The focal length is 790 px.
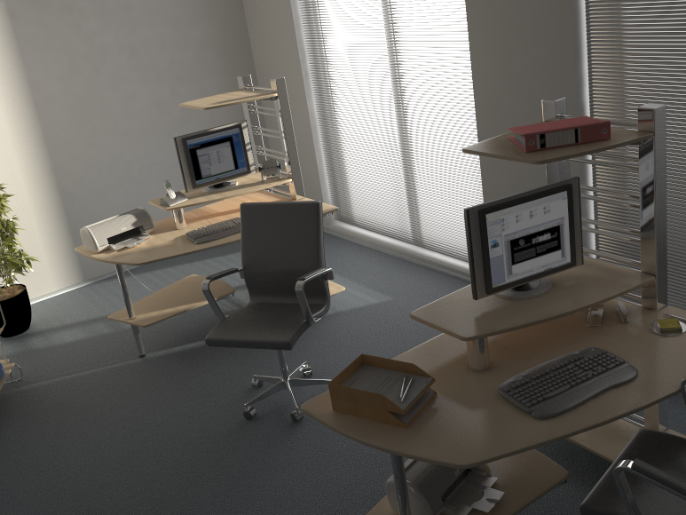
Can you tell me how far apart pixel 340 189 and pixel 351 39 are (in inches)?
50.1

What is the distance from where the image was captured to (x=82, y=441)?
4.32m

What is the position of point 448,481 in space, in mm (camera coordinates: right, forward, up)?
(394, 2957, -836)

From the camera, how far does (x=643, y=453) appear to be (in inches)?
105

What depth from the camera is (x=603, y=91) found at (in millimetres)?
4164

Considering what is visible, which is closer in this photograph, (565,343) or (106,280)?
(565,343)

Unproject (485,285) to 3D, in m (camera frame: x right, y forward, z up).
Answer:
(0.55, 3.06, -0.11)

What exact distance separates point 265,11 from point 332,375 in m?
3.46

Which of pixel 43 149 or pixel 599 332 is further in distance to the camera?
pixel 43 149

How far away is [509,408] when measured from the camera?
2.71m

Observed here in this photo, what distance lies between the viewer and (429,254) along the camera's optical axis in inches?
234

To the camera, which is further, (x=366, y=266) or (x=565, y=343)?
(x=366, y=266)

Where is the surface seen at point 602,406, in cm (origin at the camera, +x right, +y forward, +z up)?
(87, 264, -50)

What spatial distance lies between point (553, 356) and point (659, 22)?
6.07 ft

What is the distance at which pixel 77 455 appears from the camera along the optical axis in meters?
4.20

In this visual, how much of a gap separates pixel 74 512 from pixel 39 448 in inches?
27.9

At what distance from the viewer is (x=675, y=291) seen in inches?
166

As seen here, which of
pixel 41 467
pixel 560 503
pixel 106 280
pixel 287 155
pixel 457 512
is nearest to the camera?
pixel 457 512

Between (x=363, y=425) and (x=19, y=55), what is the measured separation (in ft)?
15.0

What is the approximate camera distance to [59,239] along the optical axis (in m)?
6.41

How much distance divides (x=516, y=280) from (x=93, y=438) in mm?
2553

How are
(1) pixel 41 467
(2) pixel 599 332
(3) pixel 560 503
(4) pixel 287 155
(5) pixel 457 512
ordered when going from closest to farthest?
(5) pixel 457 512 < (2) pixel 599 332 < (3) pixel 560 503 < (1) pixel 41 467 < (4) pixel 287 155

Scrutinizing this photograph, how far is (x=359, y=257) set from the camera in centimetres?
625
